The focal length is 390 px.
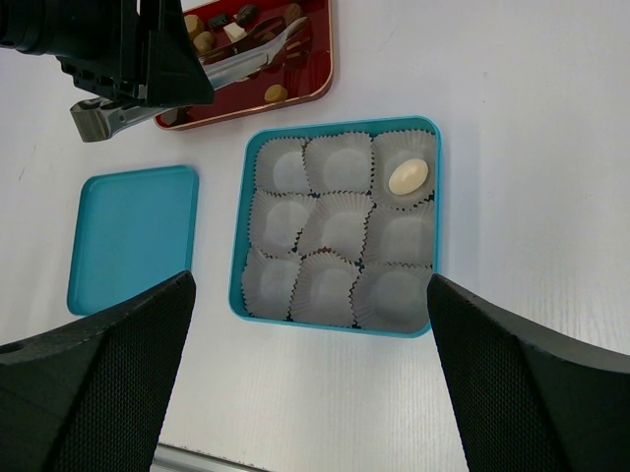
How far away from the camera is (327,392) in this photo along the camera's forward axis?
14.23 inches

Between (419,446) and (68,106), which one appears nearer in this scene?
(419,446)

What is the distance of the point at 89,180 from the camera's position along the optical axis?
1.708 feet

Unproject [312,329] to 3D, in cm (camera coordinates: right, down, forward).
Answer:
(-0.4, 9.2, 37.8)

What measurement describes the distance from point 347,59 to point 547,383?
0.412 m

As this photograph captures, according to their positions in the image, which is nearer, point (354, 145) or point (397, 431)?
point (397, 431)

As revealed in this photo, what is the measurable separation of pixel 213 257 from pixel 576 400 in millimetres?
404

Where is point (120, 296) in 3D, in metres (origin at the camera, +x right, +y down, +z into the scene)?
(-0.242, 0.075, 0.472)

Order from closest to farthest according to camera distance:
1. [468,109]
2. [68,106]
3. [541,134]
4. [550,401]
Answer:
1. [550,401]
2. [541,134]
3. [468,109]
4. [68,106]

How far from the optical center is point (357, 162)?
0.386m

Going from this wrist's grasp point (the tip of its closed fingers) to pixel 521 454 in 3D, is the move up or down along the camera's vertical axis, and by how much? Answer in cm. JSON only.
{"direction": "down", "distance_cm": 2.9}

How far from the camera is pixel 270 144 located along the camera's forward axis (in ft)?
1.286

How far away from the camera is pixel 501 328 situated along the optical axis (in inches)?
3.61

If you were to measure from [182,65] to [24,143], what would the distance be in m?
0.478

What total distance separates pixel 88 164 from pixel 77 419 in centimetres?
55.2

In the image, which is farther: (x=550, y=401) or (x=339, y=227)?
(x=339, y=227)

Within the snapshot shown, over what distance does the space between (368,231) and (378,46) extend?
209mm

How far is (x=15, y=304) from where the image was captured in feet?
1.767

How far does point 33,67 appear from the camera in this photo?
2.060 ft

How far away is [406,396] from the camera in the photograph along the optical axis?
1.104ft

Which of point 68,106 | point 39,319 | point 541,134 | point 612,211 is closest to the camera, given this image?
point 612,211

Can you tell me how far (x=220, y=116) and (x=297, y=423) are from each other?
13.48 inches

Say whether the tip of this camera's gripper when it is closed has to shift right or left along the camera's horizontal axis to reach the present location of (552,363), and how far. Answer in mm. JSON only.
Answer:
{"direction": "right", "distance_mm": 47}

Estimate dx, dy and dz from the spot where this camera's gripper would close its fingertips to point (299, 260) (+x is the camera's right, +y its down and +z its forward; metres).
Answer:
(-0.013, 0.005, 0.217)

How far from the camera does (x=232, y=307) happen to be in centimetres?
35.4

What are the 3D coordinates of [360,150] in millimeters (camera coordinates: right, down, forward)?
(43, -84, 380)

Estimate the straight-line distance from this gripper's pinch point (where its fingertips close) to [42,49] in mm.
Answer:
208
